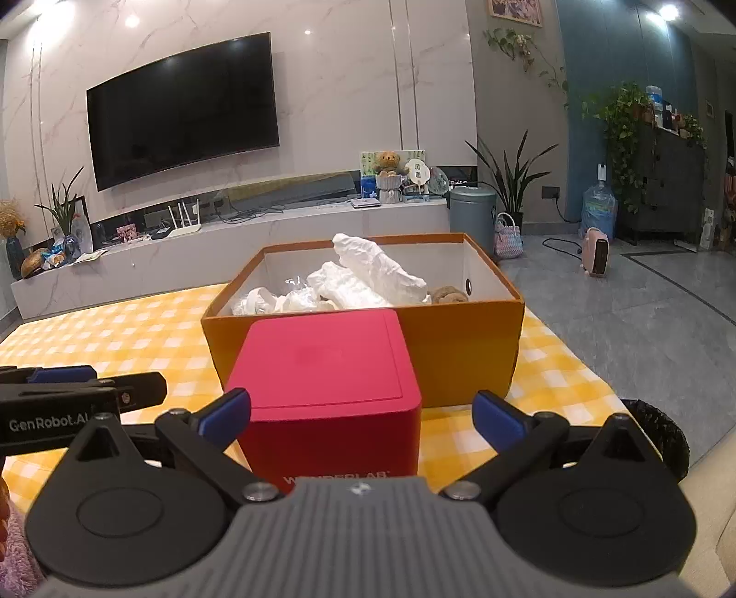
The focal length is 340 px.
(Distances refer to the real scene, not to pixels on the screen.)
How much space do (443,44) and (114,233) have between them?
94.51 inches

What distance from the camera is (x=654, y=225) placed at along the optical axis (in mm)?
1909

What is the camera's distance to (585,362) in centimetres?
96.5

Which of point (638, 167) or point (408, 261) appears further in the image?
point (638, 167)

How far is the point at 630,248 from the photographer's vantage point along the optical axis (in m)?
1.903

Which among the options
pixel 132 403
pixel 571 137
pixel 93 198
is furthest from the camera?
pixel 571 137

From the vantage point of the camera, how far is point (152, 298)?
637 mm

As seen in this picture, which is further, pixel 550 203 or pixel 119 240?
pixel 550 203

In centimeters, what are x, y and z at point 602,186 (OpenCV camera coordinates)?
(168.6, -88.2, 188.9)

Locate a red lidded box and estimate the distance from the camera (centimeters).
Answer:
(321, 372), 21.0 centimeters

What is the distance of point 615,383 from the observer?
2.793 feet

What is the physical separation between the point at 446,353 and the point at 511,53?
7.663 ft

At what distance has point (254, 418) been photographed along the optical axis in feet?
0.580

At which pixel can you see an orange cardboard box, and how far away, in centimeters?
[459, 350], 29.8 centimeters

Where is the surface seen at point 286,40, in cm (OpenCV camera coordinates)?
(-43.0, -152.6, 146.1)

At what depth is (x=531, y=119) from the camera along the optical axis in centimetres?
182.1

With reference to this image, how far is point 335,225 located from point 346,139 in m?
0.534

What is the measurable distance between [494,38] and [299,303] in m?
2.307

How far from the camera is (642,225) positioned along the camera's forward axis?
190.5cm
